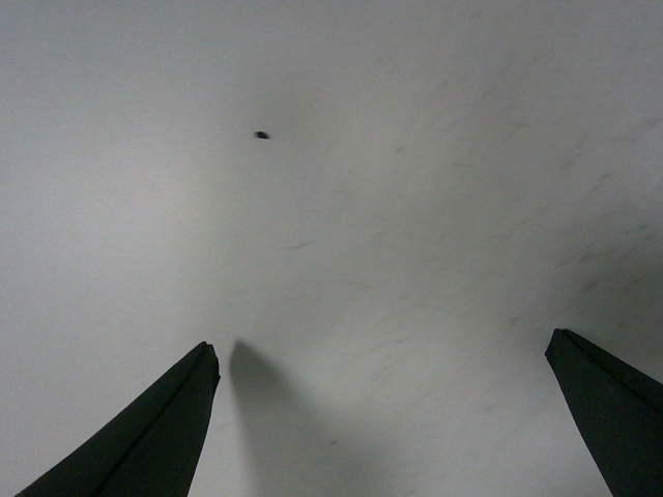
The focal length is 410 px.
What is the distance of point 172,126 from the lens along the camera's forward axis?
0.102m

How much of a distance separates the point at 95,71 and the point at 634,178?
0.139 meters

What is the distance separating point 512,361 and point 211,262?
8.1 centimetres

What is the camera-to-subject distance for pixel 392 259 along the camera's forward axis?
0.338 feet

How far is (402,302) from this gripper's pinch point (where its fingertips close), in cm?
1.5

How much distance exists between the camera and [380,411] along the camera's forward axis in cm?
10.9

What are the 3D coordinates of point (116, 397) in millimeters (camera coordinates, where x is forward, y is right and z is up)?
(113, -60, -40)

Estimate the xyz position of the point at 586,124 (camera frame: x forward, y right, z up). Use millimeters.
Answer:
(102, 64, 32)

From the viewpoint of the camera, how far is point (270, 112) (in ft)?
0.328

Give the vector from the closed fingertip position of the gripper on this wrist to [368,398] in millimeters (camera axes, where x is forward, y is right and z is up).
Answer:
(8, 2, -16)

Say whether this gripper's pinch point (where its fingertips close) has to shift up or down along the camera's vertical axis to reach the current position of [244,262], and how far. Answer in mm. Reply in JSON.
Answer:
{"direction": "up", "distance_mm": 20}

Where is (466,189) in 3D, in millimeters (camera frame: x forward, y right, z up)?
(101, 33, 16)

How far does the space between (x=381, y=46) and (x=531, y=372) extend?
90 mm

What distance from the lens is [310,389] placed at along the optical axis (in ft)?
0.356

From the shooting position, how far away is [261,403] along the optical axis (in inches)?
4.29

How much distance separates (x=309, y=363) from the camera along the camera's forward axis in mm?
108

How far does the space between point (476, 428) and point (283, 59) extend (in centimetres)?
10.6

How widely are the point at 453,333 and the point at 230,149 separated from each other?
0.073 metres

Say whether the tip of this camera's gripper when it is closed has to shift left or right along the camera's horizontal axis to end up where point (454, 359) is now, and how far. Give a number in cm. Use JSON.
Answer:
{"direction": "right", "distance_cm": 2.4}

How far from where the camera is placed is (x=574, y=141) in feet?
0.335

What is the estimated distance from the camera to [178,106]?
0.102 m
